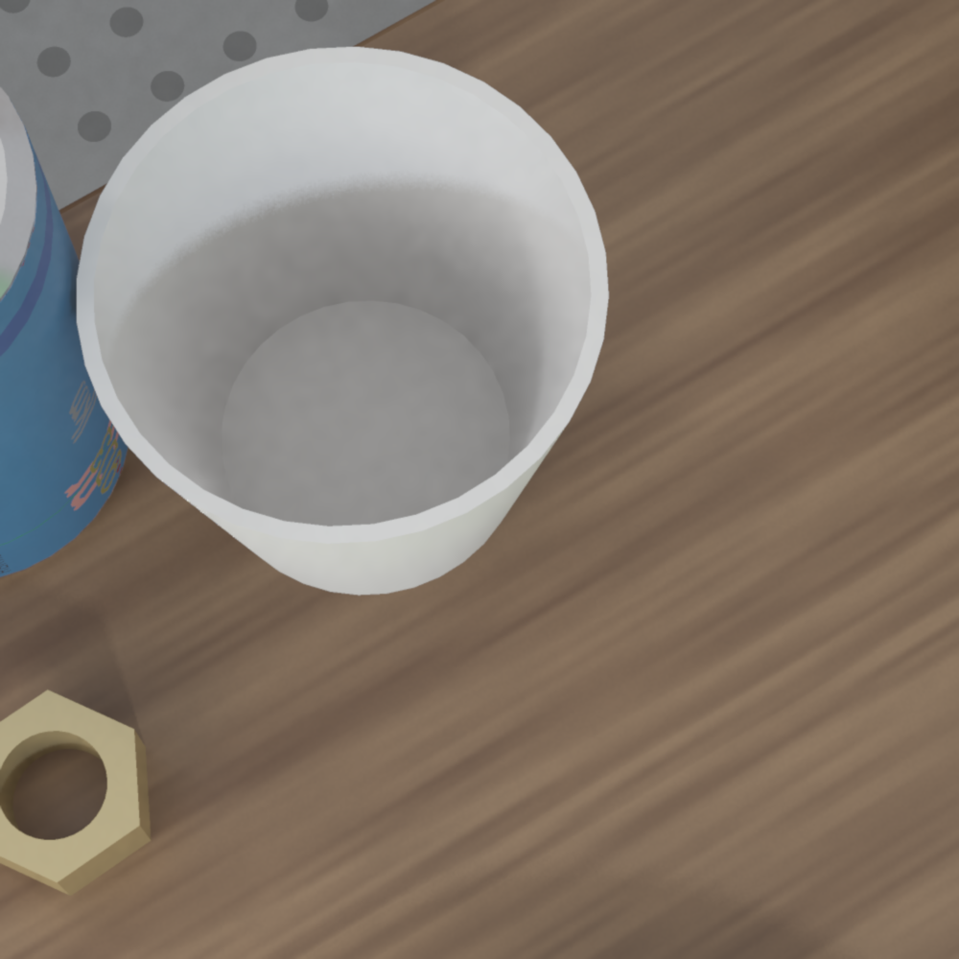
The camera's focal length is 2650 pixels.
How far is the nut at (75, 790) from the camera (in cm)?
51.6
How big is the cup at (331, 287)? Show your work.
Actual size ≈ 9.2 cm
Endpoints: (137, 142), (548, 450)
Apparent size = √((548 - 137)² + (450 - 142)²) = 514 px
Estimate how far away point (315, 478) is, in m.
0.531
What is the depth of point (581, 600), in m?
0.527
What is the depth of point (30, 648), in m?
0.525
